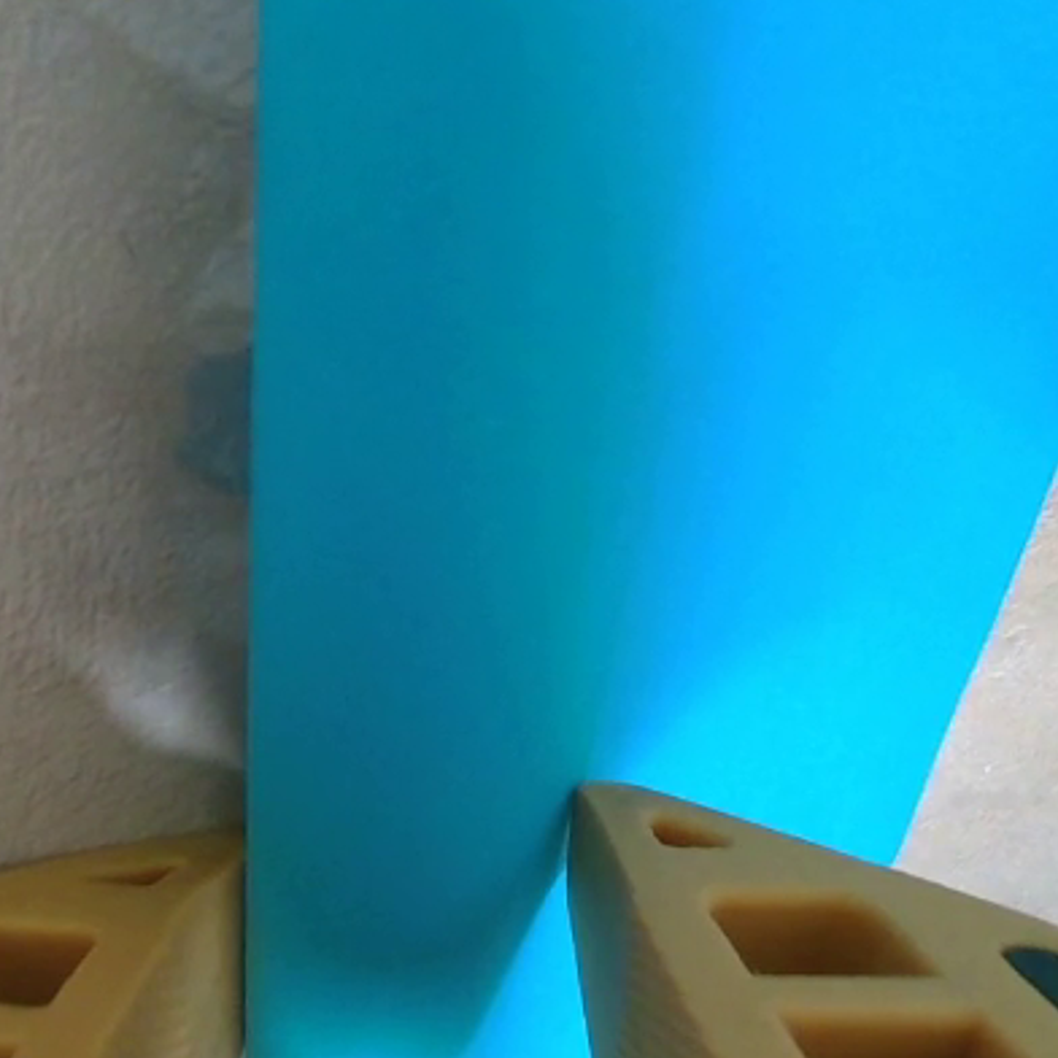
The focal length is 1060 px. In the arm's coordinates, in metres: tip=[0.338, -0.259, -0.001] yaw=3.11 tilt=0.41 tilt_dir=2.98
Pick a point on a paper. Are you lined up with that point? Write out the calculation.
Paper: pixel (665, 295)
Going straight down, the gripper lands at: (392, 833)
Offset right in the picture ≈ 0.022 m
Offset up in the picture ≈ 0.047 m
Picture right, in the arm's axes = (cos(yaw), sin(yaw)) = (cos(3.11), sin(3.11)) = (-1.000, 0.032)
Picture up, in the arm's axes = (-sin(yaw), cos(yaw)) = (-0.032, -1.000)
Move = offset right × picture right + offset up × picture up = 0.022 × (-1.000, 0.032) + 0.047 × (-0.032, -1.000) = (-0.024, -0.046) m
New position = tip + move = (0.338, -0.259) + (-0.024, -0.046) = (0.314, -0.305) m
Distance to move = √((-0.024)² + (-0.046)²) = 0.052 m
Lined up (within 0.02 m)? 0.052 ≥ 0.02, so no
